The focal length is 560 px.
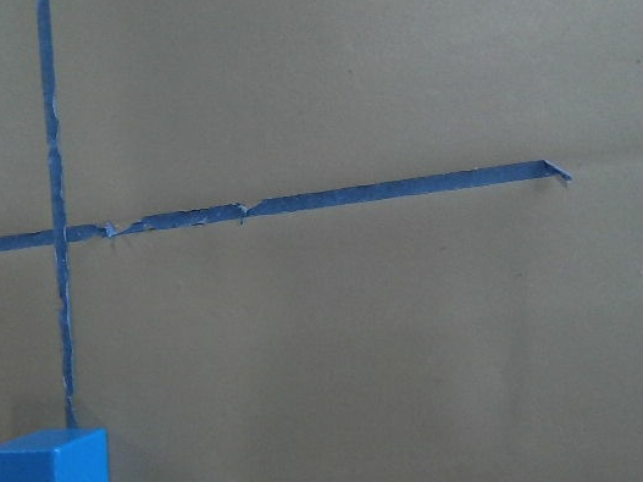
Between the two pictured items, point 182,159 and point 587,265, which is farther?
point 182,159

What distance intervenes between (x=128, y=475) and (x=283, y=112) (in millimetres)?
247

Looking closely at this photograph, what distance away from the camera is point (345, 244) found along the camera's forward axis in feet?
1.110

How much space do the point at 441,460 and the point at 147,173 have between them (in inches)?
9.93

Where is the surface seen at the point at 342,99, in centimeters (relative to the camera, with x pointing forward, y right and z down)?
(34.6, 1.3, -8.6)

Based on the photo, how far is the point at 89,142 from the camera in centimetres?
37.9

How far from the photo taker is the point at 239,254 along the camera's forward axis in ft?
1.153

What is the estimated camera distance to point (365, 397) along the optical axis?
0.328 m

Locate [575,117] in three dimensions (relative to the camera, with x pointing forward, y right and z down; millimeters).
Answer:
(317, 144, -70)

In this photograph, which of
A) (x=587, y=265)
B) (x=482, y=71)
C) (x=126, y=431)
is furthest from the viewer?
(x=126, y=431)

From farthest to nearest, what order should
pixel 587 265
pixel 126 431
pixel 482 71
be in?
pixel 126 431 > pixel 482 71 > pixel 587 265

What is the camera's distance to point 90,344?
0.367 metres

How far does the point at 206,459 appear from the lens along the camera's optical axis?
1.131ft

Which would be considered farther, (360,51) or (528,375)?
(360,51)

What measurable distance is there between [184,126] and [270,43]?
0.075m

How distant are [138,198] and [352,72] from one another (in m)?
0.158

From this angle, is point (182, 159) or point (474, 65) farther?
point (182, 159)

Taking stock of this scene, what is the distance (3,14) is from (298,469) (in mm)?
366

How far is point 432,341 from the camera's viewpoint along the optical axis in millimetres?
323

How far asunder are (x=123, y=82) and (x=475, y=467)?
1.063 ft

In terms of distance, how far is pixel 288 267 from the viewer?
344mm

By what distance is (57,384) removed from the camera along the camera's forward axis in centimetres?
37.0

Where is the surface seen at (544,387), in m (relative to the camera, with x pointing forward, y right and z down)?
(0.308, 0.124, 0.081)
